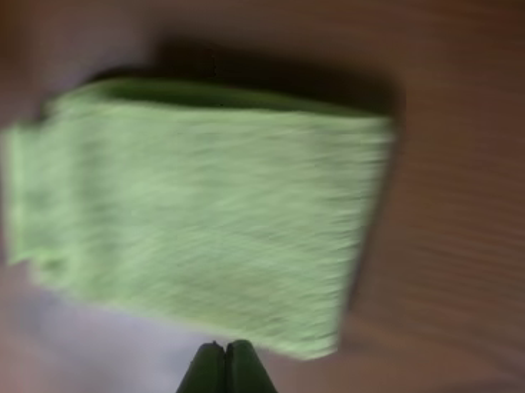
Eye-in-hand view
width (the cloth @ 189,187) - 11.7 cm.
the cloth @ 189,187 len - 18.0 cm.
the cloth @ 189,187 range from camera - 20.4 cm.
